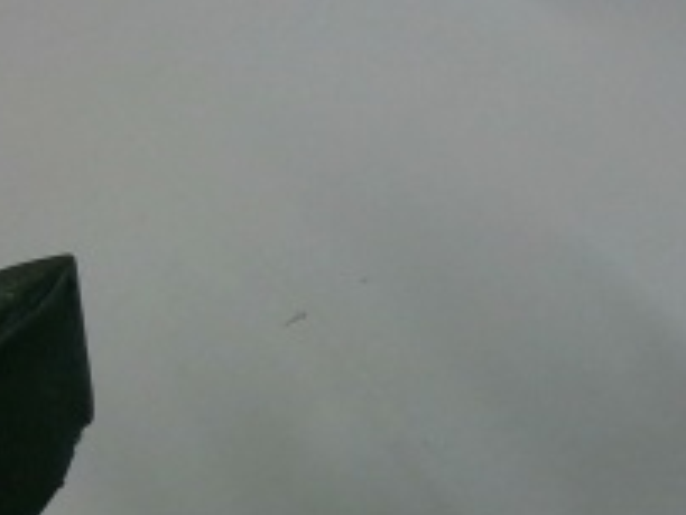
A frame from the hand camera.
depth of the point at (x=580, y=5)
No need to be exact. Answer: 23 centimetres
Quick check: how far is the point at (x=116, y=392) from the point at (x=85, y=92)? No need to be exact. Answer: 10 centimetres
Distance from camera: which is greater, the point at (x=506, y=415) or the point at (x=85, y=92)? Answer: the point at (x=85, y=92)
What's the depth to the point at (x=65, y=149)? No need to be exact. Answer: 21 centimetres
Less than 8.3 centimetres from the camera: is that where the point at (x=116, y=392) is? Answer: no
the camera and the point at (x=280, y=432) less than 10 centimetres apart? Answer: no
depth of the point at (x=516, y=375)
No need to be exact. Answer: 17 centimetres
